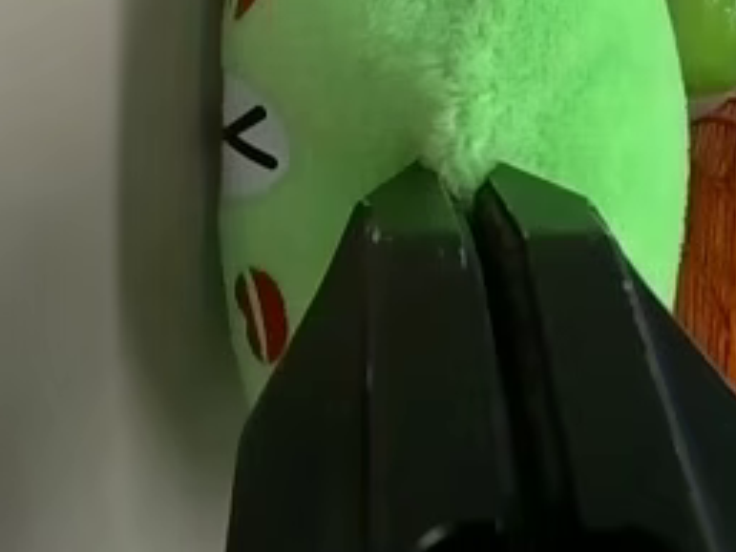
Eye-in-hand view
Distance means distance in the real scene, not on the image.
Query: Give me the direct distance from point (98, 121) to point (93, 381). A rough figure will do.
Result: 3 cm.
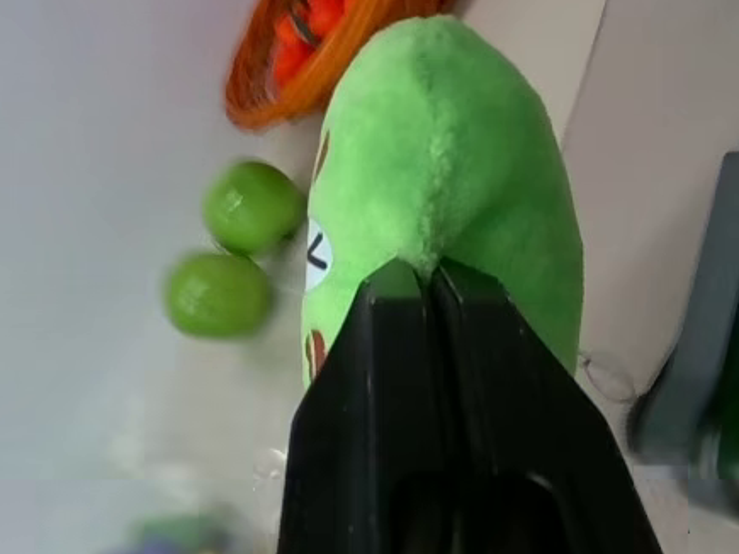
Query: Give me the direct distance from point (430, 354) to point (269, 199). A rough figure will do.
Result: 42 cm.
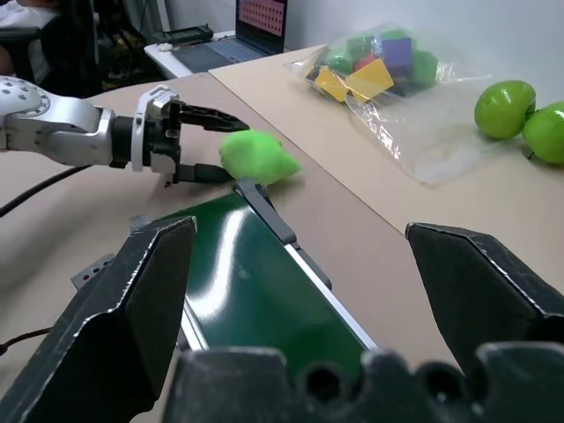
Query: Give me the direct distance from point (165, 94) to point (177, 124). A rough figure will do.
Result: 4 cm.
